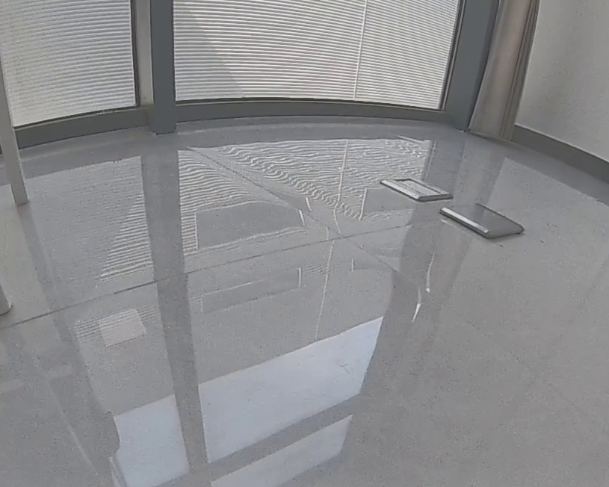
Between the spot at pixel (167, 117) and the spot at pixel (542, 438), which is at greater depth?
The spot at pixel (167, 117)
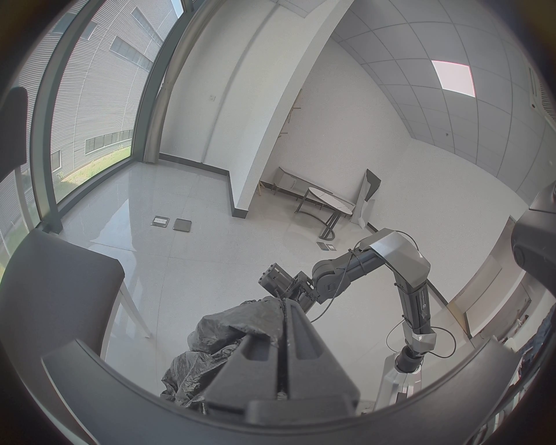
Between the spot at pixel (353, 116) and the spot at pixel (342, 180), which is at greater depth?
The spot at pixel (342, 180)
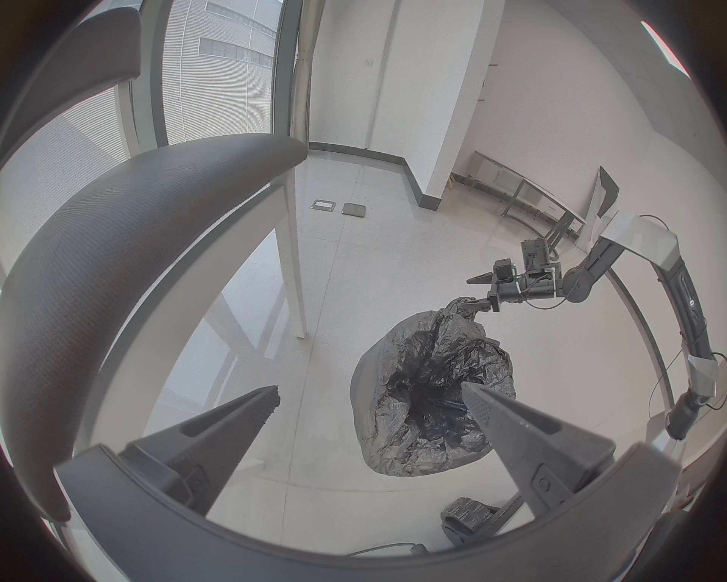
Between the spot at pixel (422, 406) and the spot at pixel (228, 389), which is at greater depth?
The spot at pixel (228, 389)
